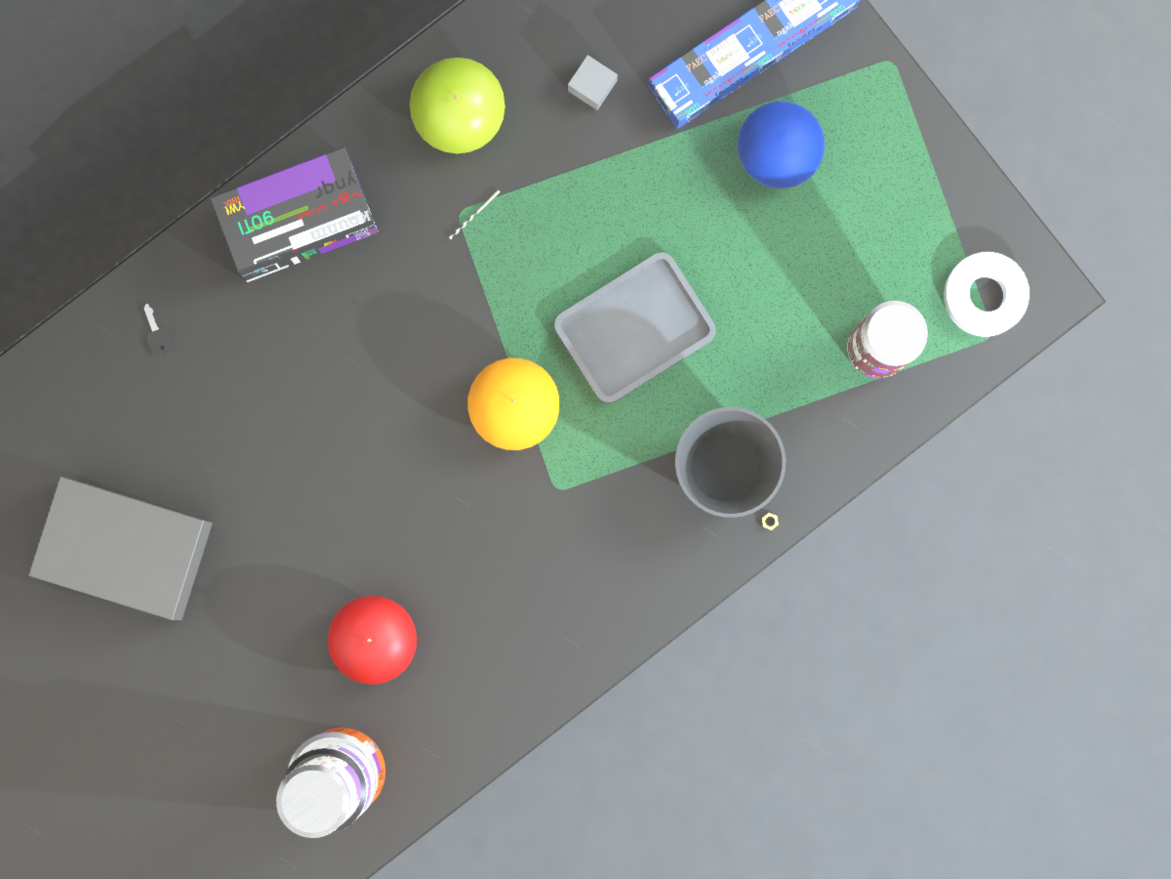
Q1. Check whether the distance from the camera to the can at <318, 797> is below 4 m.
A1. yep

Q2. Say the depth of the box at <120, 549>. In m, please.
A2. ~2.44 m

Q3. How much extra distance from the camera does the point at <1059, 231> have compared with the point at <688, 75>, in m?
A3. ~0.70 m

Q4. What's the spatial distance between the can at <318, 797> and the key at <157, 335>, in m?
A4. ~0.55 m

Q5. From where the camera sits, does the key at <157, 335> lie nearer than the point at <828, 651>?
A5. yep

